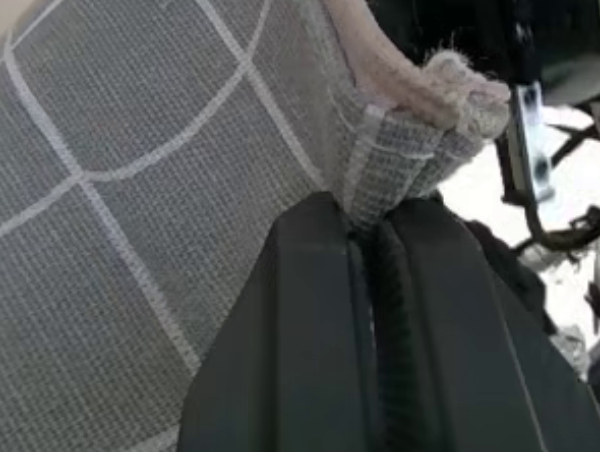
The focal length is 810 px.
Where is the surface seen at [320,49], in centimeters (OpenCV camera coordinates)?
(0.3, -2.3, 10.3)

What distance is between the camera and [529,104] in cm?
19.2

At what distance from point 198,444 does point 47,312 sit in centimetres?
5.3

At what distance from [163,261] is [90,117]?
0.097 ft

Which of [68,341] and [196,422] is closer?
[196,422]

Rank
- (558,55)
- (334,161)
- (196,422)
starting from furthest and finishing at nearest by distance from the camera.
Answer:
(558,55) → (334,161) → (196,422)

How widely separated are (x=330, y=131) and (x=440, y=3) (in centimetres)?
11.3

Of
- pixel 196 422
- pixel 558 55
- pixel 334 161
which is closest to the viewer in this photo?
pixel 196 422

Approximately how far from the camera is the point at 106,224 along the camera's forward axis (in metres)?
0.116

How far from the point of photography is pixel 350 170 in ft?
0.286

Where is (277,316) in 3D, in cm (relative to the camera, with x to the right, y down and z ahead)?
(-0.2, 0.8, 7.2)

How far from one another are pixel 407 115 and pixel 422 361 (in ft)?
0.090

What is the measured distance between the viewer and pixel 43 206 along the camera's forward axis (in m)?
0.120

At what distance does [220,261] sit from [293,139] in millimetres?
20

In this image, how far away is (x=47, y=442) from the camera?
0.104 metres

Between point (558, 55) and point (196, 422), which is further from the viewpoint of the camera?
point (558, 55)

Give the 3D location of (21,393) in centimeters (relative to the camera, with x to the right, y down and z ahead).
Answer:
(-3.7, 2.2, 10.7)

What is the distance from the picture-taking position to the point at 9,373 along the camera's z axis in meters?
0.109

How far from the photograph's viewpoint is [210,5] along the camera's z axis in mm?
126

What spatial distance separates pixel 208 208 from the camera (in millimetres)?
115

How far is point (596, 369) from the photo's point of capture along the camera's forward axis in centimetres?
35.5
